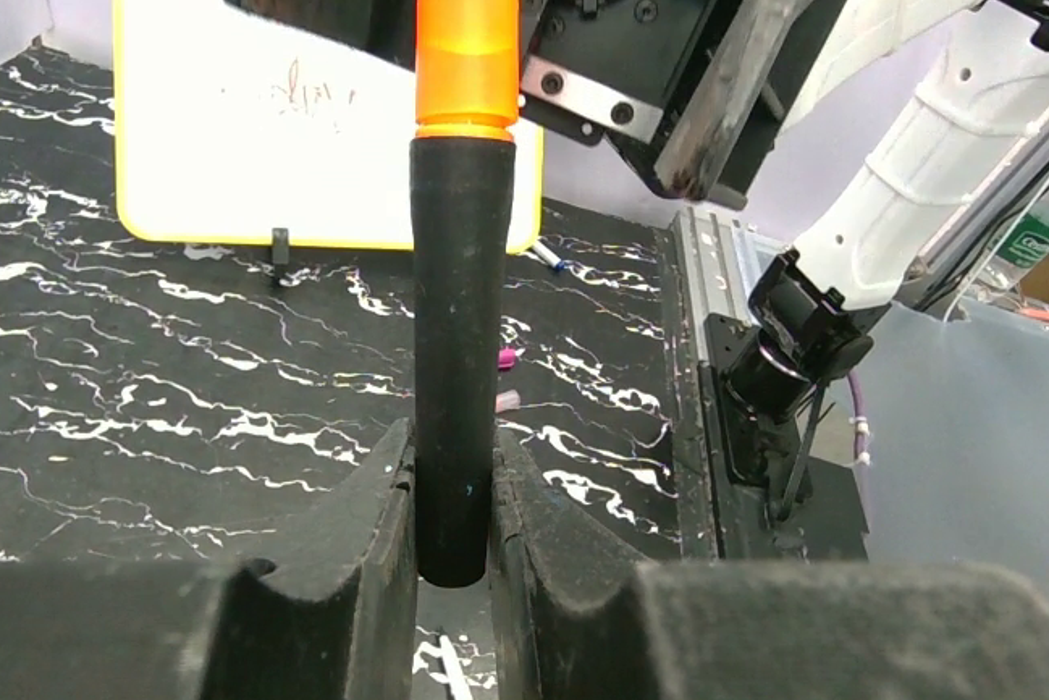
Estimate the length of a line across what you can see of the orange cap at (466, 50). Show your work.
Real size ≈ 1.5 cm
Edges: (416, 50), (519, 50)
Apparent size = 519 − 416 = 103 px
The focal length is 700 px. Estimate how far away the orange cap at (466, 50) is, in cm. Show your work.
Depth = focal length × real size / apparent size = 700 × 1.5 / 103 = 10.2 cm
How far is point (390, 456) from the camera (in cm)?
12.1
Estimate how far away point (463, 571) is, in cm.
12.5
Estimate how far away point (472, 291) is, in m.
0.11
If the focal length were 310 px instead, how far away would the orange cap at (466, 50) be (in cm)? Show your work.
Depth = focal length × real size / apparent size = 310 × 1.5 / 103 = 4.5 cm
